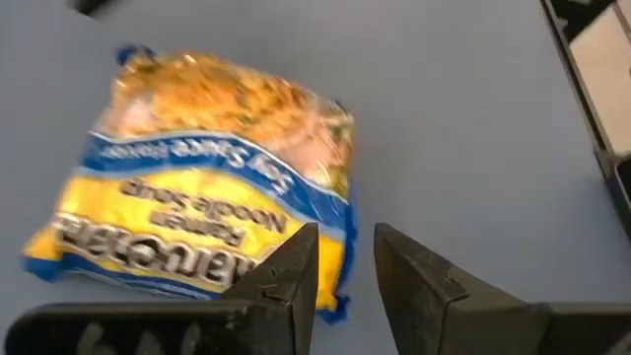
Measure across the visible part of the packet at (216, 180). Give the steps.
Actual span: about 11.0 cm
Opposite edges: (81, 160), (348, 200)
Span in pixels = sqrt((348 - 81)^2 + (200 - 160)^2) = 270 px
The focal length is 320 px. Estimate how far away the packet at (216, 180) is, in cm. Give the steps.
Distance from the camera = focal length * actual span / span in pixels = 320 * 11.0 / 270 = 13.0 cm
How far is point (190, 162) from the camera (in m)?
0.131
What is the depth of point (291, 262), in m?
0.075
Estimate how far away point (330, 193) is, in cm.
13.7
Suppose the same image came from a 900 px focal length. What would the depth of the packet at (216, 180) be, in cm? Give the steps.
Distance from the camera = focal length * actual span / span in pixels = 900 * 11.0 / 270 = 36.7 cm
